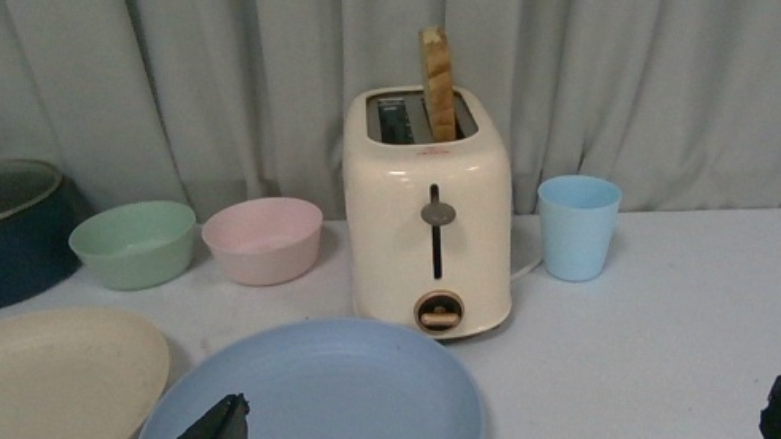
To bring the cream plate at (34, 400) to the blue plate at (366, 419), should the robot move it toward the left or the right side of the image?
Right

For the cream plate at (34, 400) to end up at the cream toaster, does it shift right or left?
Right

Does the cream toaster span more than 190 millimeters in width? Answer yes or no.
No

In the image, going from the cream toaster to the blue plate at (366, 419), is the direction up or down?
Down

